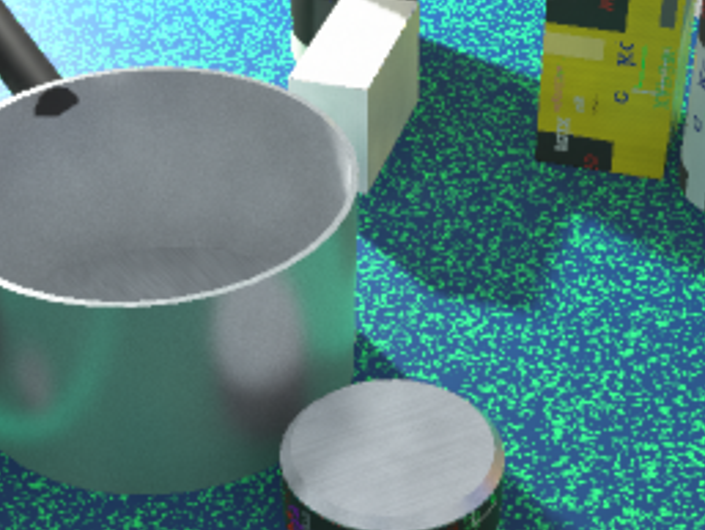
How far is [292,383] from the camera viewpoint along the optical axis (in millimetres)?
673

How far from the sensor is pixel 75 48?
963 millimetres

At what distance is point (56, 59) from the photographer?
3.130 ft

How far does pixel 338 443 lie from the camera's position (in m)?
0.649

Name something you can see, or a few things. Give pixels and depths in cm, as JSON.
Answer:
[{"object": "can", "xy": [390, 481], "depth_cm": 63.1}, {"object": "pot", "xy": [133, 229], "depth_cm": 79.7}]

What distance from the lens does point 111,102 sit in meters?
0.759
